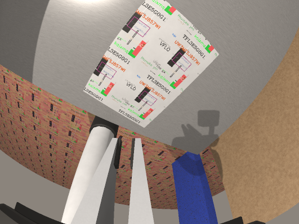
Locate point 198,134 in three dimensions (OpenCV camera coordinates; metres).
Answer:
(0.173, 0.080, 0.438)

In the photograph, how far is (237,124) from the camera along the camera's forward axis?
0.543 m

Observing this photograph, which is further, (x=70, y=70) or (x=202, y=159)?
(x=202, y=159)

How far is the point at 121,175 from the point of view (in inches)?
90.48

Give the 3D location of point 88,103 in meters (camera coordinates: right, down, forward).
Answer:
(-0.171, -0.023, 0.346)

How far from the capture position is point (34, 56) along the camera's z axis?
0.803ft

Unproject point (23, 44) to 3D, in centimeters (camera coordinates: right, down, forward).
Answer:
(-35.1, -18.7, 21.6)

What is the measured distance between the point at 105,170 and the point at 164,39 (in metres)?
0.275

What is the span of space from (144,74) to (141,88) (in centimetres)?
4.0

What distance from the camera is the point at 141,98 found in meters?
0.344

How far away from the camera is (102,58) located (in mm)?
274

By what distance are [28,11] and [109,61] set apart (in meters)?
0.284

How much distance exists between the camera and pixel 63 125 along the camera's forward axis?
4.947ft

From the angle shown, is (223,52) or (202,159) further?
(202,159)

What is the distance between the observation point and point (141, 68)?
29.5cm

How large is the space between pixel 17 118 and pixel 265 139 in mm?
2869

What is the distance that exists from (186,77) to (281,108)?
1.476 ft

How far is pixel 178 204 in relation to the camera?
58.25 inches

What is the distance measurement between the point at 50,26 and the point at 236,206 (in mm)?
842

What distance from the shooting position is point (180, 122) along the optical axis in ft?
1.309
